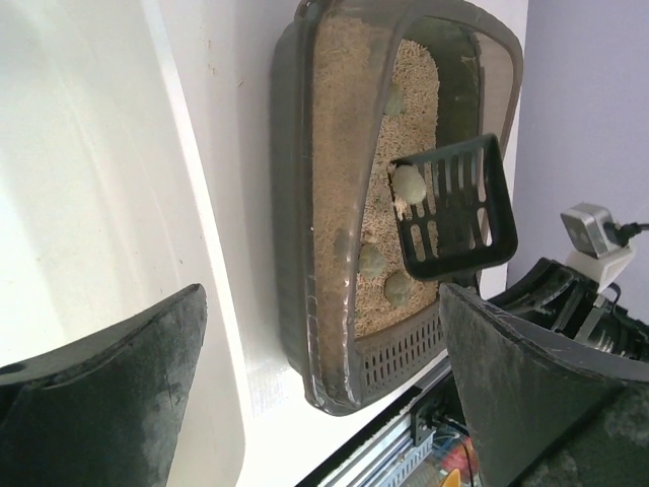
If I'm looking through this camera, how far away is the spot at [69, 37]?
Depth: 20.1 cm.

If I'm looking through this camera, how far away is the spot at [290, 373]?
Depth: 37.8 cm.

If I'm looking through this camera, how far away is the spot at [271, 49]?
Depth: 30.2 cm.

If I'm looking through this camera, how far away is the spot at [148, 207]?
Depth: 23.0 cm.

